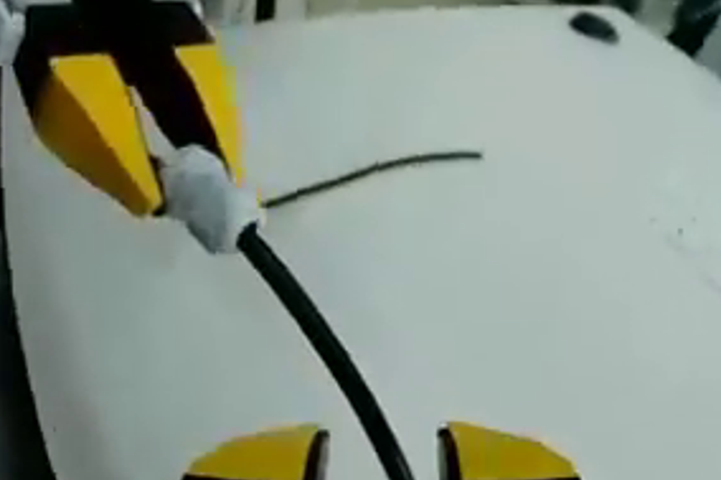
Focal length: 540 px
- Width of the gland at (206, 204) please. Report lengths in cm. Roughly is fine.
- 2 cm
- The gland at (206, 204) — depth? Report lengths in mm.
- 139 mm
